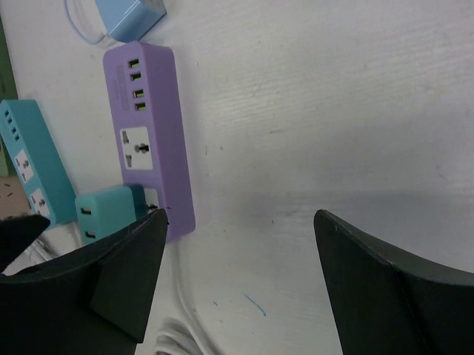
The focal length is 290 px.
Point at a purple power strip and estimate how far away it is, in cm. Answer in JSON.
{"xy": [141, 69], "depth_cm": 20.9}
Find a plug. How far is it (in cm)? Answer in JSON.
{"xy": [127, 18], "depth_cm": 21.2}
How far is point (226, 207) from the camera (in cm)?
23.4
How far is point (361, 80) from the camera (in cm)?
16.3
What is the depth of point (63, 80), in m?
0.31
